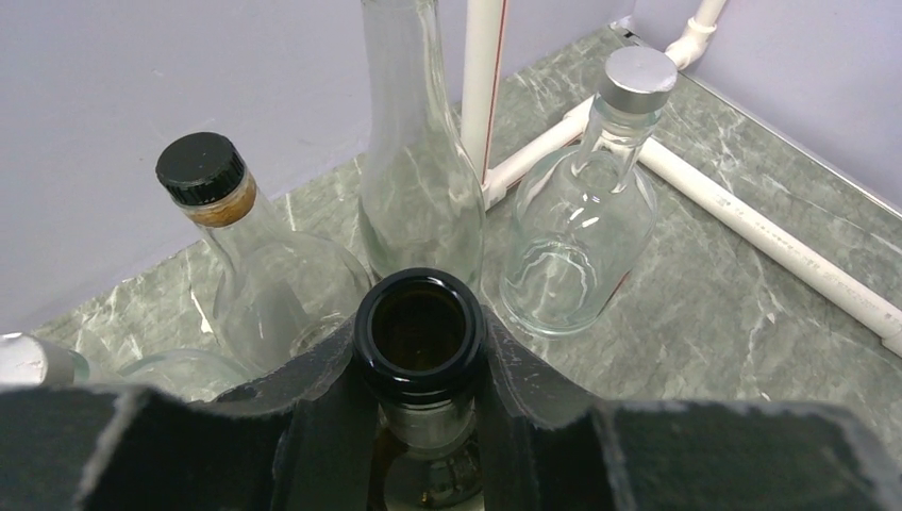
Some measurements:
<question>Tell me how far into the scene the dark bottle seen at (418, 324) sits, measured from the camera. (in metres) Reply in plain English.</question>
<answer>Close to 0.130 m.</answer>
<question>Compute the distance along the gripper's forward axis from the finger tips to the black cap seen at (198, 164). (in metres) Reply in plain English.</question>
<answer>About 0.047 m along the axis.</answer>
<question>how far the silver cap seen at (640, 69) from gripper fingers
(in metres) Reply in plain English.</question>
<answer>roughly 0.150 m</answer>
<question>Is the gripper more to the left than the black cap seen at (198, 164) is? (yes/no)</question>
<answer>no</answer>
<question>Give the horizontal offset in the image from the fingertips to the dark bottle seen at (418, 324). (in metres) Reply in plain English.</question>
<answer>0.003 m to the left or so.</answer>
